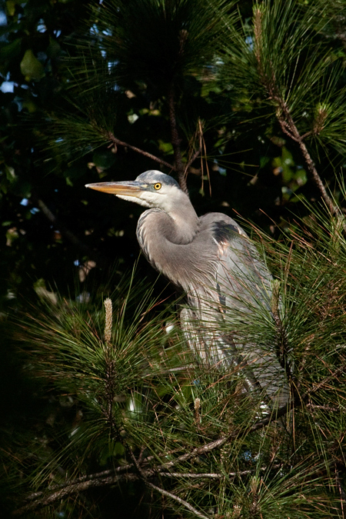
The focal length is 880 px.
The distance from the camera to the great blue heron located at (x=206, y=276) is 189.9cm.
